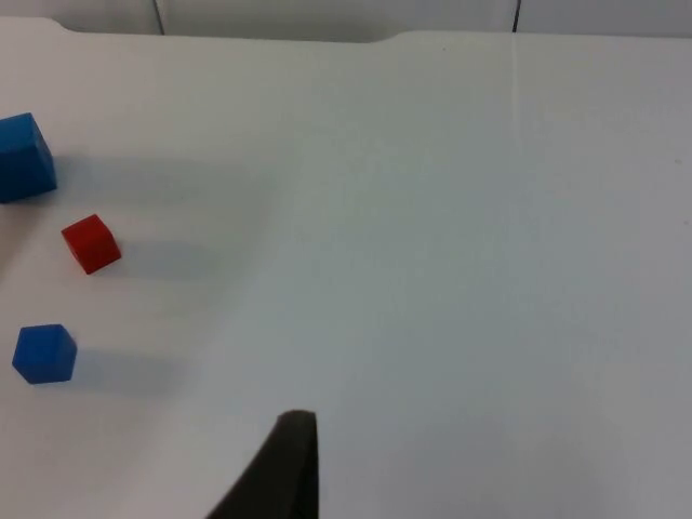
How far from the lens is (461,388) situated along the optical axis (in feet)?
1.44

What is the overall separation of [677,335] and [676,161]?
7.59 inches

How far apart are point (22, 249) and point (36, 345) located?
129 millimetres

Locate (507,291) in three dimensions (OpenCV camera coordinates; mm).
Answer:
(121, 10, 489)

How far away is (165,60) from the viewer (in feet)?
2.33

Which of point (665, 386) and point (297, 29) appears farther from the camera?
point (297, 29)

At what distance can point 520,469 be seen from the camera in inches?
15.75

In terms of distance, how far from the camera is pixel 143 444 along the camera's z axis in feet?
1.38

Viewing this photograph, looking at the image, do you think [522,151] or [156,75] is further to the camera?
[156,75]

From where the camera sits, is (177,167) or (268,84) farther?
(268,84)

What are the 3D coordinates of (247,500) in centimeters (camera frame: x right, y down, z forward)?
(-1.2, 2.8, 8.4)

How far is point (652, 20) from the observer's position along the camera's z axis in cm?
70.5

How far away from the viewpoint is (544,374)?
0.44m

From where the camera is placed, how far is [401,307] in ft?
1.58

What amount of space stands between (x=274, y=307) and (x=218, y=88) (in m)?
0.29

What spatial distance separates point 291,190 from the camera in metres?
0.57

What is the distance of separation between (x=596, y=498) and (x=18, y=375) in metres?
0.38

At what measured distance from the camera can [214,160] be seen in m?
0.60

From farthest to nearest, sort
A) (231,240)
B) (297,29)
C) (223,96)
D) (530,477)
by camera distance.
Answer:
1. (297,29)
2. (223,96)
3. (231,240)
4. (530,477)

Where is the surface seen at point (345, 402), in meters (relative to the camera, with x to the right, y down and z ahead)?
(0.000, 0.082, 0.434)

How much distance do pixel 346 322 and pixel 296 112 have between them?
0.26 meters

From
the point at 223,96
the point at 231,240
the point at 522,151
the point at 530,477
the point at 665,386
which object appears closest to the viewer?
the point at 530,477

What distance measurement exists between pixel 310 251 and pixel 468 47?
332 millimetres
